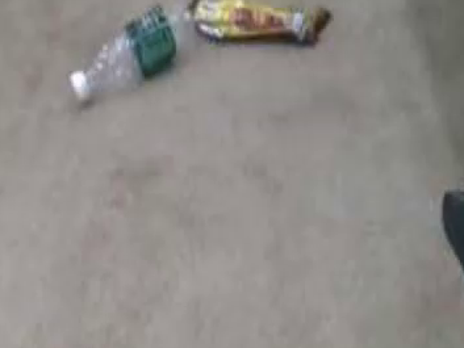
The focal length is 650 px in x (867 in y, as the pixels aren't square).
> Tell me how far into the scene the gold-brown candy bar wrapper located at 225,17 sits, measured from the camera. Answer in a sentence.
The gold-brown candy bar wrapper located at 225,17 lies at roughly 35.6 inches from the camera.
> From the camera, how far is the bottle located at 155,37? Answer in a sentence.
In camera coordinates, the bottle located at 155,37 has a depth of 33.9 inches.
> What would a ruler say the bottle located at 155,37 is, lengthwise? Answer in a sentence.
The longest side of the bottle located at 155,37 is approximately 7.1 inches.
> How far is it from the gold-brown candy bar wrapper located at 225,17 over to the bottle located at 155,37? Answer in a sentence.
Measured in 3D, the distance from the gold-brown candy bar wrapper located at 225,17 to the bottle located at 155,37 is 4.3 inches.
